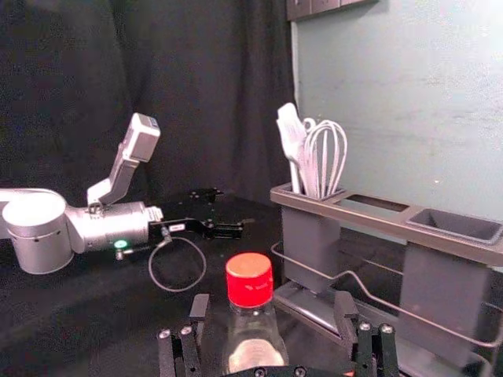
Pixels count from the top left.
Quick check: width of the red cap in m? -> 0.028 metres
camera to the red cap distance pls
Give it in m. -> 0.192 metres
